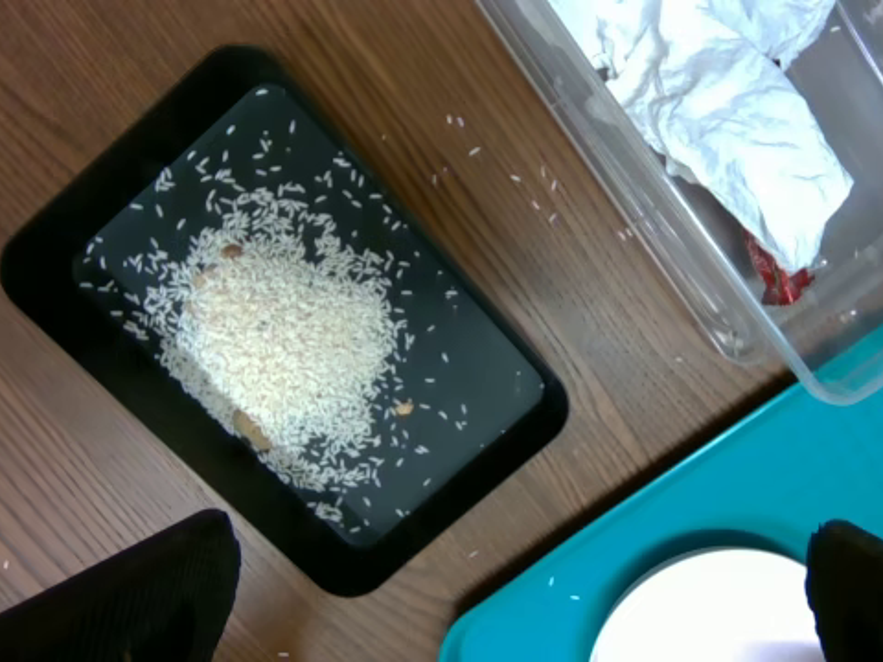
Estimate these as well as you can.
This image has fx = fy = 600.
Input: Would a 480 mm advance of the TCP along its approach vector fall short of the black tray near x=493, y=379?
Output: nope
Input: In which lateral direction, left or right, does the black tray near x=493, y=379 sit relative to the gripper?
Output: left
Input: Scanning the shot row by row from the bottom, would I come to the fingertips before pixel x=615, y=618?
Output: nope
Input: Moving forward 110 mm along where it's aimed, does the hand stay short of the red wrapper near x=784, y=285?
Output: yep
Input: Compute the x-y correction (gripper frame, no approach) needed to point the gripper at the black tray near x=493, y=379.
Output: 21 mm to the left and 118 mm down
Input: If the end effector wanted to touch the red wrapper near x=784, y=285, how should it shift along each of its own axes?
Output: 143 mm to the right, 50 mm down and 239 mm forward
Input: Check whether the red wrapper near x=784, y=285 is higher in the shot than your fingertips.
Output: yep
